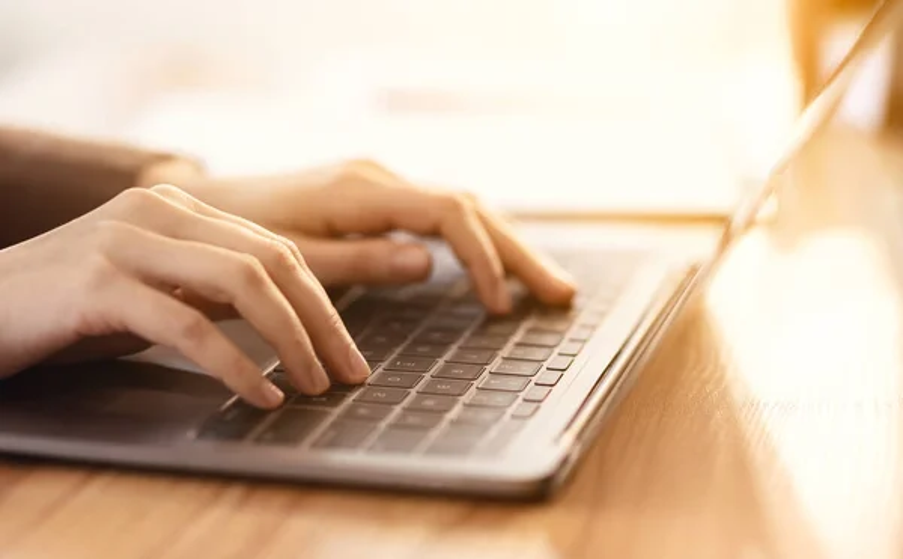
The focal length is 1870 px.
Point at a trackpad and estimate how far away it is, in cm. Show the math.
Location: (232, 333)
Edges: (124, 359), (267, 344)
Size in the image = sqrt((267 - 124)**2 + (359 - 344)**2) = 144 px
Actual size ~ 6.5 cm
Depth = focal length * actual size / size in the image = 1870 * 6.5 / 144 = 84.4 cm
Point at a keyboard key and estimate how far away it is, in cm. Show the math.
Location: (292, 427)
Edges: (258, 440), (328, 412)
Size in the image = sqrt((328 - 258)**2 + (440 - 412)**2) = 75 px
Actual size ~ 3.0 cm
Depth = focal length * actual size / size in the image = 1870 * 3.0 / 75 = 74.8 cm
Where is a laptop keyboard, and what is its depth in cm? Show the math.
Location: (438, 369)
Edges: (203, 439), (640, 255)
Size in the image = sqrt((640 - 203)**2 + (439 - 255)**2) = 474 px
Actual size ~ 20.2 cm
Depth = focal length * actual size / size in the image = 1870 * 20.2 / 474 = 79.7 cm
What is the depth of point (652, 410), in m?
0.78
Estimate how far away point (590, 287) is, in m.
0.94
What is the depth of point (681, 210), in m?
1.12
